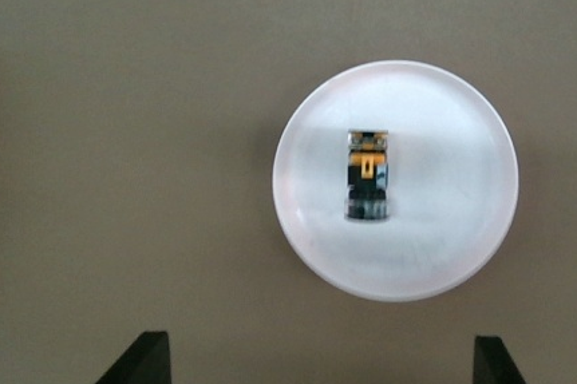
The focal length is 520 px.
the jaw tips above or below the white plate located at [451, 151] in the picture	below
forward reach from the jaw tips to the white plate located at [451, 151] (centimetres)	23.8
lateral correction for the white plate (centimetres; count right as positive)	8.3
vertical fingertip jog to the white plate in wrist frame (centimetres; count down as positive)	-3.9
